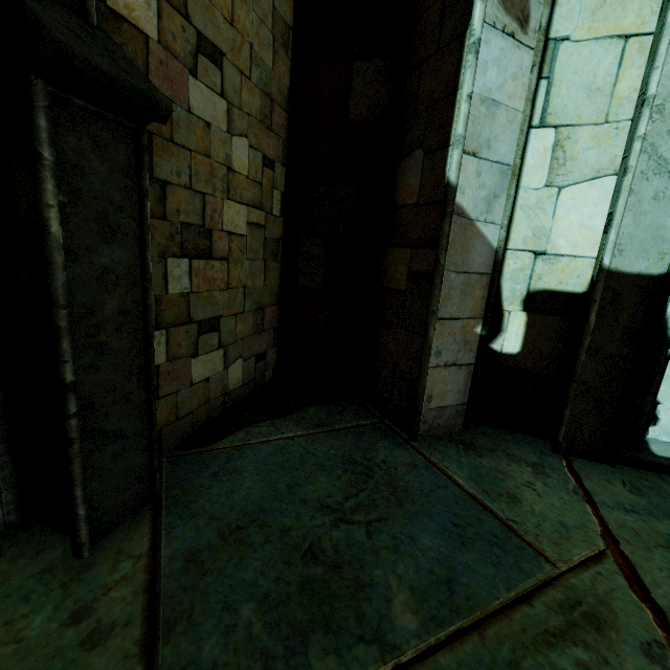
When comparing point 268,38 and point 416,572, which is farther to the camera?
point 268,38

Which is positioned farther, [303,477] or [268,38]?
[268,38]

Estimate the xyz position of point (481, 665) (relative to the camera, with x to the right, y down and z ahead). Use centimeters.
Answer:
(72, 162, 165)

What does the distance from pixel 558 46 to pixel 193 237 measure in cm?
399

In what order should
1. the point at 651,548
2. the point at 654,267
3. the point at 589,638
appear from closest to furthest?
the point at 589,638 < the point at 651,548 < the point at 654,267

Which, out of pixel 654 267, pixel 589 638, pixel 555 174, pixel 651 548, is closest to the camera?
pixel 589 638

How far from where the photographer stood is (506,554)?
2.31 metres

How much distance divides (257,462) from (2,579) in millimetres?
1665

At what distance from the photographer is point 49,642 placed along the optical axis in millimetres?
1583

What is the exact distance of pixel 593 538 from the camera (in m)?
2.53

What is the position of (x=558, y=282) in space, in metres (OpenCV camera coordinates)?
(2.44, -0.58, 3.66)

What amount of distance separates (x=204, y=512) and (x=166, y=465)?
72 cm

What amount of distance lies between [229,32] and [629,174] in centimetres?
382

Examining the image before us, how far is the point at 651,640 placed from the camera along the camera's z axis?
184cm

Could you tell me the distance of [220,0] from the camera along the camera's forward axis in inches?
112

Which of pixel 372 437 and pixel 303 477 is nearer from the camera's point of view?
pixel 303 477

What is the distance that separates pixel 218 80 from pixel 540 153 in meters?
3.24

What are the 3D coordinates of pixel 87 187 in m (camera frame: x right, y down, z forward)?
(-1.28, -0.76, 1.73)

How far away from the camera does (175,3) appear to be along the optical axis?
2447 millimetres

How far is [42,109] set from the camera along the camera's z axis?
1474 millimetres

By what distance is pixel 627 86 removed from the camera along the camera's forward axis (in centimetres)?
318

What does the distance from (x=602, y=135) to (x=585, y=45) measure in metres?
0.85

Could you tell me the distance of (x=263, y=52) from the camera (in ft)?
11.5
